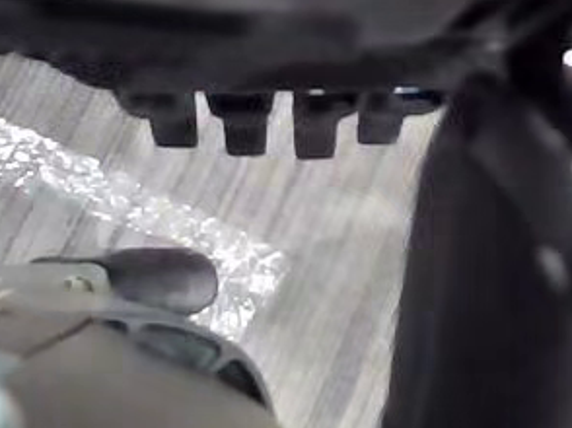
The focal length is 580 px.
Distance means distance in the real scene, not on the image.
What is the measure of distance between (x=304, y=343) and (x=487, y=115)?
612 millimetres

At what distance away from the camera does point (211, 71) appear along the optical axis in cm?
6.8

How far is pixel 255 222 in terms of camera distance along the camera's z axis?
625 mm

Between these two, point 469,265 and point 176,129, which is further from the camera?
point 176,129

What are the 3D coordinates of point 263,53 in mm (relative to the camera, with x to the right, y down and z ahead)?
(-2, -17, 62)

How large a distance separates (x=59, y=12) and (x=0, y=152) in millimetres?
598

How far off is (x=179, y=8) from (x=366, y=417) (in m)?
0.671

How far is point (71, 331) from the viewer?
2.85 inches

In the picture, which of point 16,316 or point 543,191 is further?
point 16,316

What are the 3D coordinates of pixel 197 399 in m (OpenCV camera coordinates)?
(-0.012, 0.024, 0.076)

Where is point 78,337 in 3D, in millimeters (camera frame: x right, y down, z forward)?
(-26, 15, 72)

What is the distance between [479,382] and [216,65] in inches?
1.68

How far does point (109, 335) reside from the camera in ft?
0.254

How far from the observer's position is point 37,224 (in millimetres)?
594

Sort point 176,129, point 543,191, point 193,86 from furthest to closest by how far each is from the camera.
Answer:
point 176,129 > point 193,86 > point 543,191

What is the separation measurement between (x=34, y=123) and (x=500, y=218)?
612 mm

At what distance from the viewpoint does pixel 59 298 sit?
0.917 ft

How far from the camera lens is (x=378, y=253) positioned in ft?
2.139

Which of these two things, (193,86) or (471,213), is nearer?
(471,213)

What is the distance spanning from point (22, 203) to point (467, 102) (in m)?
0.607

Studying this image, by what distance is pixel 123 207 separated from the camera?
0.606 m

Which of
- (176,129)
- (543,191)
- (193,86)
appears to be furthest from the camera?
(176,129)

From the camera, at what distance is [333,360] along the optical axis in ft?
2.147
